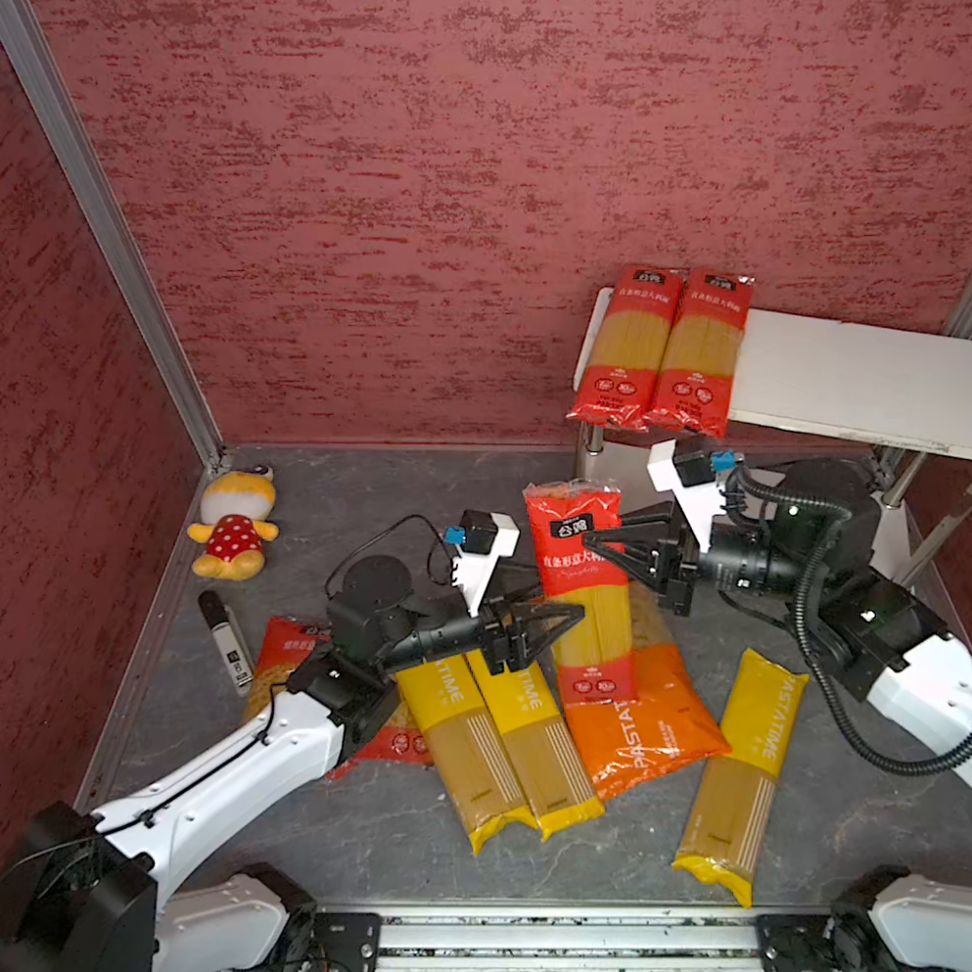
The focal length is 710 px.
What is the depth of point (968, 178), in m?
0.91
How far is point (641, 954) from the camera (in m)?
0.77
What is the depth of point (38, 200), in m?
0.83
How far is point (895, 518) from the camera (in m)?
1.07
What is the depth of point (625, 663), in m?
0.73
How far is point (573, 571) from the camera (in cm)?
65.3
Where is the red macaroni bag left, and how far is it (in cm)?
(393, 736), 87.2 cm
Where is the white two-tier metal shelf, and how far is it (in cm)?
(890, 393), 132.7 cm
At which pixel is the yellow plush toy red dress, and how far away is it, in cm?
(235, 528), 104.4 cm
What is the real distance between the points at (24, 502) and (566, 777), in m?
0.70
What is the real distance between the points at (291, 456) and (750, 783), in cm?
87.6
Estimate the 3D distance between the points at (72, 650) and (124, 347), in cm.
42.6
